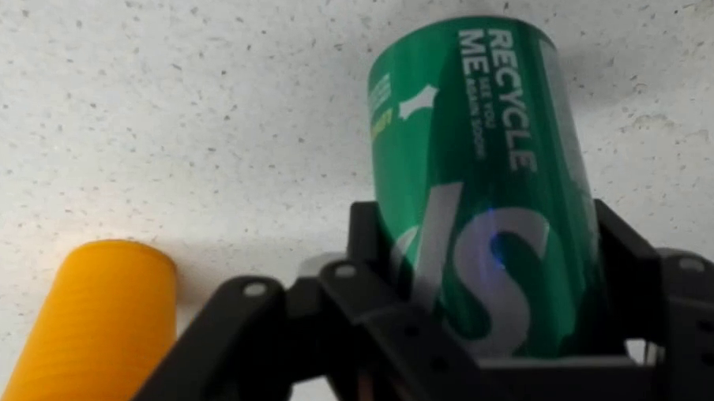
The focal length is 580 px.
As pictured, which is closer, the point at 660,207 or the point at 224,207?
the point at 224,207

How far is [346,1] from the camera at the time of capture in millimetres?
204

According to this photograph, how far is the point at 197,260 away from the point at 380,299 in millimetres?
221

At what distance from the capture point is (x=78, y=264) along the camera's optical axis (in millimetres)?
286

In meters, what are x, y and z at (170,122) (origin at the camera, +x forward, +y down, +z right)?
(0.239, -0.032, -0.077)

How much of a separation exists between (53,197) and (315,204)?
0.120 metres

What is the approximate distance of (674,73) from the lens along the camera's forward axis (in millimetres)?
244

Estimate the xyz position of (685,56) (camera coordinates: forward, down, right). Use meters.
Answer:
(0.237, -0.061, 0.139)

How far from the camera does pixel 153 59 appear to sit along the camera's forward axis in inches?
8.47

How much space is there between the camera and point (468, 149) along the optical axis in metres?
0.135

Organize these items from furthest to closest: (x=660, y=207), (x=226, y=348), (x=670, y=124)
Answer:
(x=660, y=207) → (x=670, y=124) → (x=226, y=348)

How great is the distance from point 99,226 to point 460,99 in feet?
0.697

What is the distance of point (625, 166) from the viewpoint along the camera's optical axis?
0.945ft

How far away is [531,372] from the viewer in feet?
0.311

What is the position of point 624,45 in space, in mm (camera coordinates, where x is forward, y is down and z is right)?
(230, -63, 109)

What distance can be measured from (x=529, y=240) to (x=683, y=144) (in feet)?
0.657

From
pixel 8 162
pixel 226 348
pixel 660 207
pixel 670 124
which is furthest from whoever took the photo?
pixel 660 207

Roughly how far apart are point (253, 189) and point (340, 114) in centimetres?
6.1

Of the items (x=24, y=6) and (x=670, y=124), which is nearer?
(x=24, y=6)

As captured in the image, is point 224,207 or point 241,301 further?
point 224,207

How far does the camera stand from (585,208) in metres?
0.137

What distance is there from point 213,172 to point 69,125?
0.061 meters

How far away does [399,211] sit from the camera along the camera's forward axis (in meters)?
0.141
